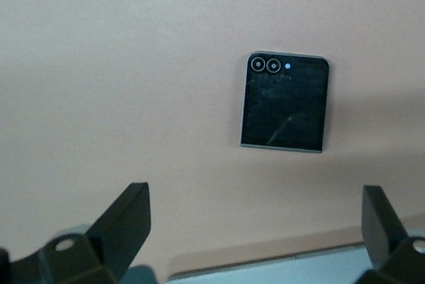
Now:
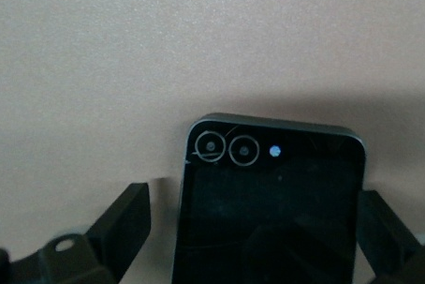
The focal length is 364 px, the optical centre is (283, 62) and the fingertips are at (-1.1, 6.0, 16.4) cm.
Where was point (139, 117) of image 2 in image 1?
[218, 51]
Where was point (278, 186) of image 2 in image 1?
[290, 83]
